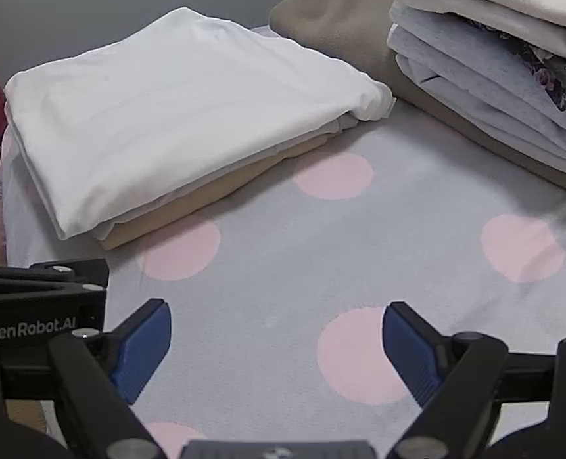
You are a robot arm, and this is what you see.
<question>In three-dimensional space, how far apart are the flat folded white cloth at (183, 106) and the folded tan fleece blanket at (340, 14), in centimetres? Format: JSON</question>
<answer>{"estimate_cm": 29.3}</answer>
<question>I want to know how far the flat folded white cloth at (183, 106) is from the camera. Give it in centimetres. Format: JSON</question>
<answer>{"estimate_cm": 39.6}</answer>
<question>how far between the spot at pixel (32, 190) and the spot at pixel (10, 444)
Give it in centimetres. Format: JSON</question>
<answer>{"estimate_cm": 39.8}</answer>
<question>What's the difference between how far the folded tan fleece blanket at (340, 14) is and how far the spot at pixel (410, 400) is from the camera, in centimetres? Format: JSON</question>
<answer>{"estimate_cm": 28.8}</answer>
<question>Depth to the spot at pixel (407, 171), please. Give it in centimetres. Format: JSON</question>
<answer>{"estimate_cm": 45.1}</answer>
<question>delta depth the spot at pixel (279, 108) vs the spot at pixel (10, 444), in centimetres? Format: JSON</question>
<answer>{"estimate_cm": 35.3}</answer>
